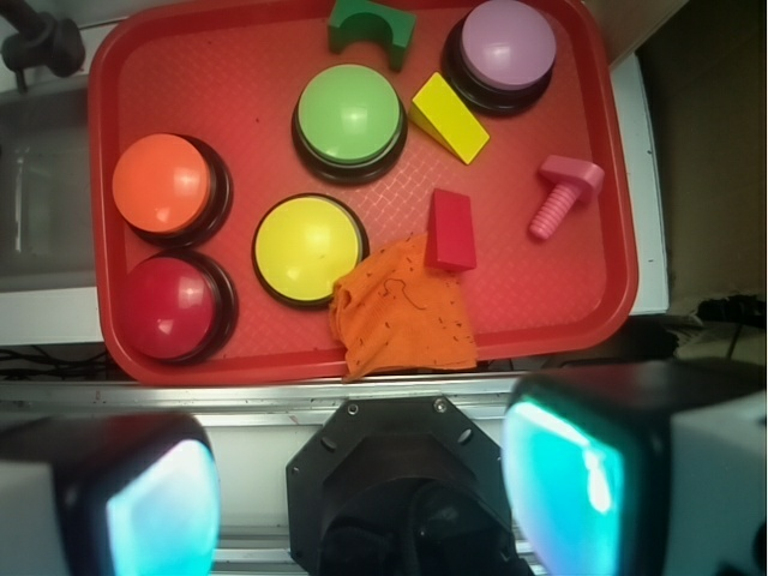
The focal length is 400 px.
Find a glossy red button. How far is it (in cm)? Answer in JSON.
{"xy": [169, 306], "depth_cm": 26.2}
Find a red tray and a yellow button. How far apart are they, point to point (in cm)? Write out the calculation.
Red tray: pixel (227, 72), depth: about 30.6 cm
Yellow button: pixel (306, 246), depth: about 26.7 cm
Difference across the image: about 16.1 cm
Depth difference = 30.6 - 26.7 = 3.9 cm
Total distance = sqrt(difference across the image^2 + depth difference^2) = sqrt(16.1^2 + 3.9^2) = 16.6 cm
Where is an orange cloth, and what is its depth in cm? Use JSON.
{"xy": [402, 310], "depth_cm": 27.3}
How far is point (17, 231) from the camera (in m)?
0.311
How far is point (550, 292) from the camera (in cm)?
30.3
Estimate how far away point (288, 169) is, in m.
0.304
